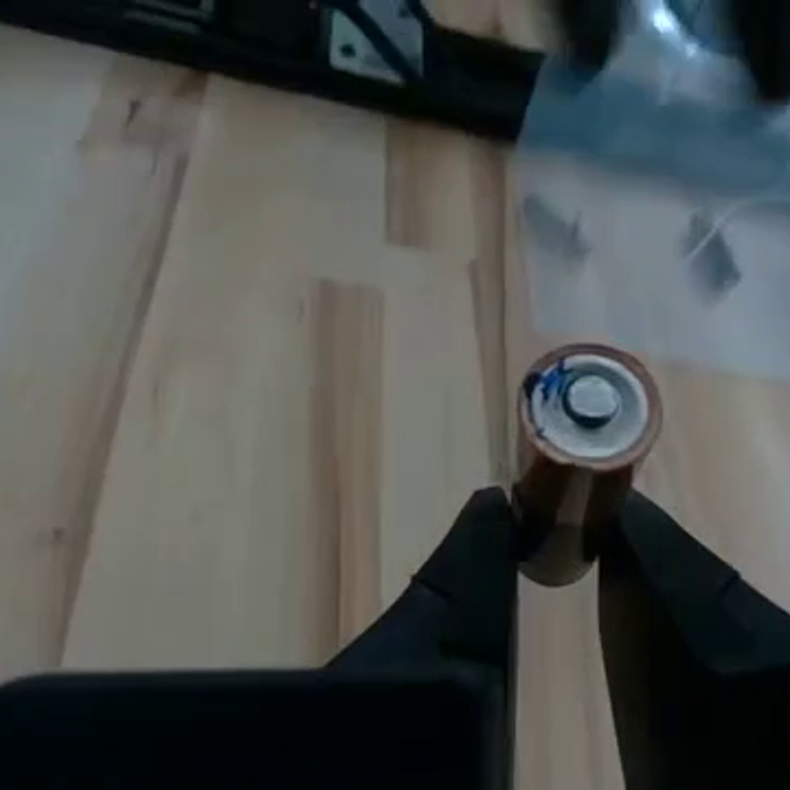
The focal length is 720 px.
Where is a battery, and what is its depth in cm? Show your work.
Pixel: (589, 393)
Edge pixels: (520, 462), (634, 468)
Apparent size = sqrt((634 - 520)^2 + (468 - 462)^2) = 114 px
Actual size ≈ 1.3 cm
Depth = focal length * actual size / apparent size = 720 * 1.3 / 114 = 8.2 cm
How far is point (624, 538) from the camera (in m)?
0.09
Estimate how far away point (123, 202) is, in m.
0.30
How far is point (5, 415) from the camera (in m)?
0.24
